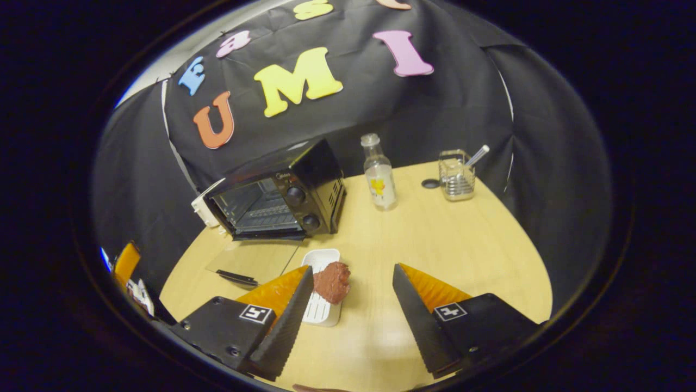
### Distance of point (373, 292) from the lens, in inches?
9.7in

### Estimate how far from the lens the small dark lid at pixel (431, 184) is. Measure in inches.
19.2in

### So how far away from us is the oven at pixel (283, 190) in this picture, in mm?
322mm

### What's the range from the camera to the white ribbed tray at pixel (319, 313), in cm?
22.1cm

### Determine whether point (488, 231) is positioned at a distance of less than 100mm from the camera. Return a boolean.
False

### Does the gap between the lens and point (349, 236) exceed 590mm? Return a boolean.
False

